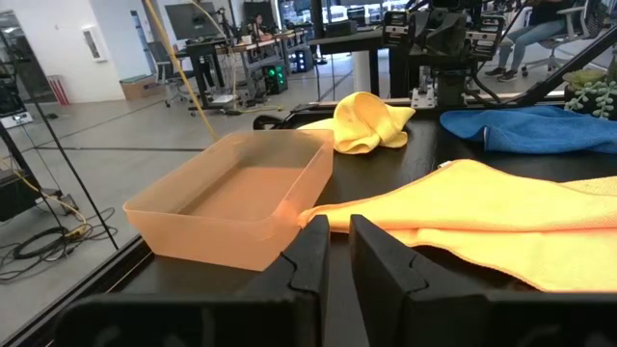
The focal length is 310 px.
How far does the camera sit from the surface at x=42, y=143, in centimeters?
Depth: 402.6 cm.

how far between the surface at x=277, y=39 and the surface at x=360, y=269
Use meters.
The distance is about 5.285 m.

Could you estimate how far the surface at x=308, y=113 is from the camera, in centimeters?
Roughly 78.0 cm.

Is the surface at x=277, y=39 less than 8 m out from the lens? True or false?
True

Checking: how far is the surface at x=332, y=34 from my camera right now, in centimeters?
About 135.4 cm from the camera.

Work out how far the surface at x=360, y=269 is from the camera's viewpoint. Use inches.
Approximately 3.6 in.

